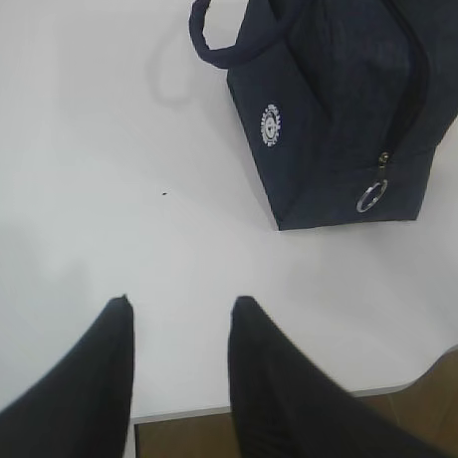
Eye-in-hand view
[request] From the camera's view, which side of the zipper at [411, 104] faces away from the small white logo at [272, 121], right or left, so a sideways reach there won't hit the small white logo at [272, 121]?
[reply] right
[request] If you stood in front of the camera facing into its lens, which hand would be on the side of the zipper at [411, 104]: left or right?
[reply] left
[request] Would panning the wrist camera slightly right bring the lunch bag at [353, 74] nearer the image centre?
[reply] yes
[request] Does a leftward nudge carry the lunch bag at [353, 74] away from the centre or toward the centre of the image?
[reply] toward the centre
